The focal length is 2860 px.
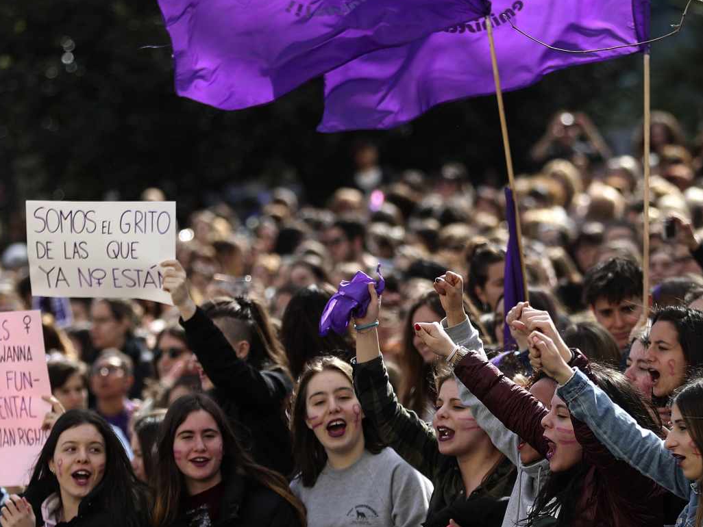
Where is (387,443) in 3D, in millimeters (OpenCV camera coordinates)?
(138, 691, 10975)

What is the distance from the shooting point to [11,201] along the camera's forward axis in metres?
46.3

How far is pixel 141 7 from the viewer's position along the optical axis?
33.9 metres

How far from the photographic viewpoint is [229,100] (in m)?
13.2

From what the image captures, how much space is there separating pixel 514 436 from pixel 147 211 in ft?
8.79

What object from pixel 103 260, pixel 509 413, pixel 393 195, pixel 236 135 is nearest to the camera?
pixel 509 413

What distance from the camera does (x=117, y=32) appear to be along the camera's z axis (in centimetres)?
3329

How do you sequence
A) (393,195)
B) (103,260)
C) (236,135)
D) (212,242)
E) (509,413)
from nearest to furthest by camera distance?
1. (509,413)
2. (103,260)
3. (212,242)
4. (393,195)
5. (236,135)

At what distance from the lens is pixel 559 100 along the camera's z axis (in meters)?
36.7

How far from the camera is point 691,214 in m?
19.4

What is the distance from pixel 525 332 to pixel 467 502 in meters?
1.01

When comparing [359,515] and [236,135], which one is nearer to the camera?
[359,515]

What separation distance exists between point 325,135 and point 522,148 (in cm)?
294

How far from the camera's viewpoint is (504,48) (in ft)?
45.0

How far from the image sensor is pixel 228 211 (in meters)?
32.0

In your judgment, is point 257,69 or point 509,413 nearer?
point 509,413

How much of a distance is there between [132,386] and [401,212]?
9.84m

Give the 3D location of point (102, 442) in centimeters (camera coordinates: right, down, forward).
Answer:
(-98, 70, 1125)

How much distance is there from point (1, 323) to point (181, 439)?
182 centimetres

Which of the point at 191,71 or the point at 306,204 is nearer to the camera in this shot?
the point at 191,71

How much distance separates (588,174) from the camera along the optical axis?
27.6 m

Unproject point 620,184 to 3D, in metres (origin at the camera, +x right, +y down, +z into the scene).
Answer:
(2.13, -0.63, 22.73)

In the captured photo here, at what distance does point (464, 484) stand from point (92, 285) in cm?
249
